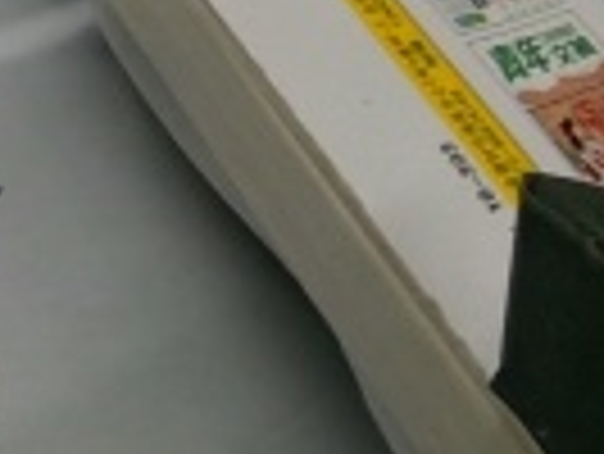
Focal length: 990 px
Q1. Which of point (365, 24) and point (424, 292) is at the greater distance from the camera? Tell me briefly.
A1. Looks like point (365, 24).

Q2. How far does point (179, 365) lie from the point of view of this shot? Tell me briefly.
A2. Around 183 millimetres.

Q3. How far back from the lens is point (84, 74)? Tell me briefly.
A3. Roughly 218 millimetres.

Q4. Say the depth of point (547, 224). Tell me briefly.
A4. Somewhere near 93 millimetres.

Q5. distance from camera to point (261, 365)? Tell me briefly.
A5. Approximately 189 millimetres.

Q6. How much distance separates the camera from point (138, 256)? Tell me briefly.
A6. 194 millimetres.

